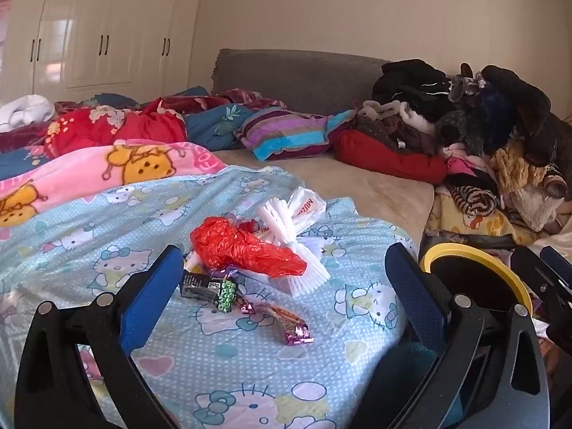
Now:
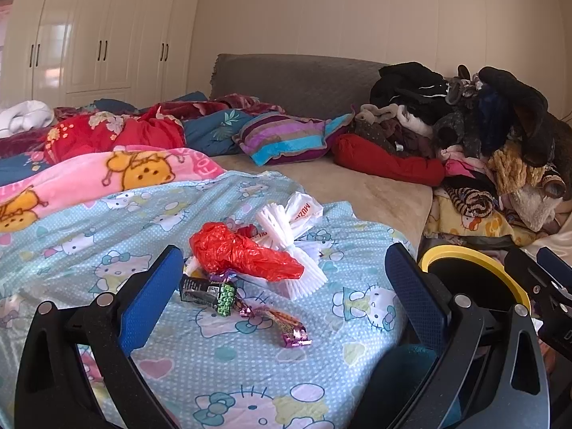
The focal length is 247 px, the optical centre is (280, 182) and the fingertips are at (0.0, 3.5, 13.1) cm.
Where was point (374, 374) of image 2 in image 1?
[376, 373]
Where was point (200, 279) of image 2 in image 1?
[200, 275]
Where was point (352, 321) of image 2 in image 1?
[354, 318]
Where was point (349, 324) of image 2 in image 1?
[351, 321]
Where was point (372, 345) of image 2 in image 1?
[374, 343]
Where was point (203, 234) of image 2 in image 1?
[204, 228]
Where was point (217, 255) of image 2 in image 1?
[218, 250]
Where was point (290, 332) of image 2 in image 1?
[292, 330]
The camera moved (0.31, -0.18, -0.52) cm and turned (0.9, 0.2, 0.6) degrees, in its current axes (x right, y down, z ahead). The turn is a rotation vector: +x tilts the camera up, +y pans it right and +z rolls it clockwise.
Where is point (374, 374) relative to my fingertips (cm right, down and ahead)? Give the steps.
Match in image 1: (376, 373)
Lens distortion: too large to triangulate
Estimated depth ≈ 22.1 cm
Right of the camera ≈ 11.7 cm
Down from the camera ≈ 23.9 cm
Offset = (right, down, depth) − fingertips = (11.7, 23.9, 22.1) − (0.0, 3.5, 13.1) = (11.7, 20.4, 9.0) cm
Between the fingers? no
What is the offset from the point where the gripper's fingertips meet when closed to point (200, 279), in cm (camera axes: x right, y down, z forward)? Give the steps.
Match in image 1: (200, 275)
Lens distortion: too large to triangulate
Estimated depth ≈ 27.2 cm
Right of the camera ≈ -9.8 cm
Down from the camera ≈ 11.8 cm
Offset = (right, down, depth) − fingertips = (-9.8, 11.8, 27.2) − (0.0, 3.5, 13.1) = (-9.8, 8.3, 14.1) cm
Between the fingers? no
